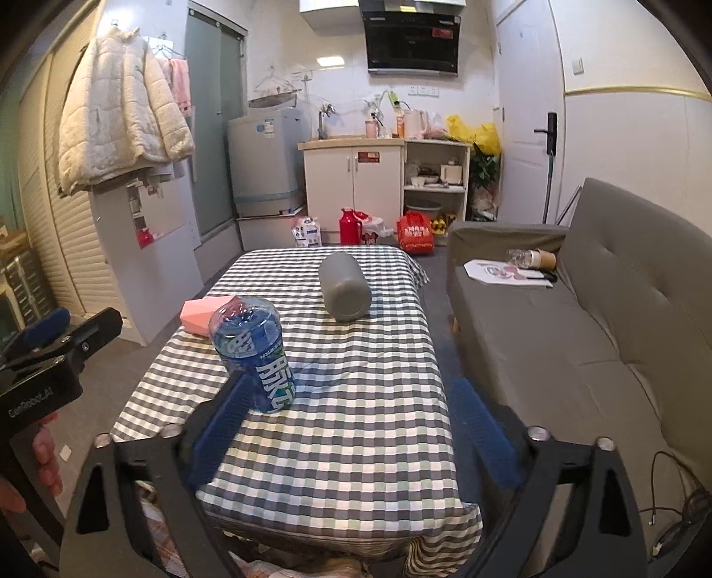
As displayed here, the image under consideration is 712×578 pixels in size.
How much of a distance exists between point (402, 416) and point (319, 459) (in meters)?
0.094

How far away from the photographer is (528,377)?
53.5 centimetres

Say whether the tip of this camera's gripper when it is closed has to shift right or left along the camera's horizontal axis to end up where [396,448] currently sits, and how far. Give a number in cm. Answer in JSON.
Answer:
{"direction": "right", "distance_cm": 3.7}

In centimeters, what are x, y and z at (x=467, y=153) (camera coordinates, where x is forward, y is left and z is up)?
(171.8, -83.5, 108.9)

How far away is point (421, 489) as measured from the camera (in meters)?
0.192

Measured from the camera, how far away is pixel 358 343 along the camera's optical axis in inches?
14.27

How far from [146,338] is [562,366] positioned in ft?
5.644

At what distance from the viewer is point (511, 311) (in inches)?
29.92

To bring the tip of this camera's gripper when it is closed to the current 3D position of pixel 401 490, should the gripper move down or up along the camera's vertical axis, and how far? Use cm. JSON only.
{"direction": "down", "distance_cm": 13.0}

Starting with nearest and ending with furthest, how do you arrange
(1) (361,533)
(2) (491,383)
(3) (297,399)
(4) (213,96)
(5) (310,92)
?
(1) (361,533) < (3) (297,399) < (2) (491,383) < (4) (213,96) < (5) (310,92)

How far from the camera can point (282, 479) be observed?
0.206 m

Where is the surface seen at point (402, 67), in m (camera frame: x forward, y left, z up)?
(1.581, -0.374, 1.839)

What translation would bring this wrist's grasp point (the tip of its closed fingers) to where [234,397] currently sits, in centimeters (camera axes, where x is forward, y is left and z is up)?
(-4.2, 4.4, 0.1)

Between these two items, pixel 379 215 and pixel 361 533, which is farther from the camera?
pixel 379 215

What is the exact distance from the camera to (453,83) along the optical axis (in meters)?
1.661

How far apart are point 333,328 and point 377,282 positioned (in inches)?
5.96

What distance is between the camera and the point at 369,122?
1.730 metres

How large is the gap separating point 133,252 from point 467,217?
2318mm

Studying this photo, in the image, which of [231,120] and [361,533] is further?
[231,120]

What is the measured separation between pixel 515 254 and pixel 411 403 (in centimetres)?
99.5

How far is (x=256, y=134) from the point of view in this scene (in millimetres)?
1628

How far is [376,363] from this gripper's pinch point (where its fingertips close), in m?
0.209

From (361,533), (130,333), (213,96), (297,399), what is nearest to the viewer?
(361,533)

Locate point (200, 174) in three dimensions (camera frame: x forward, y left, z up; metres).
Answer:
(1.521, 1.060, 0.856)

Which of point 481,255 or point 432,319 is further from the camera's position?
point 432,319

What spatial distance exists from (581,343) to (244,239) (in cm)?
228.3

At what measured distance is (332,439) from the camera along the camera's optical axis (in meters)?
0.244
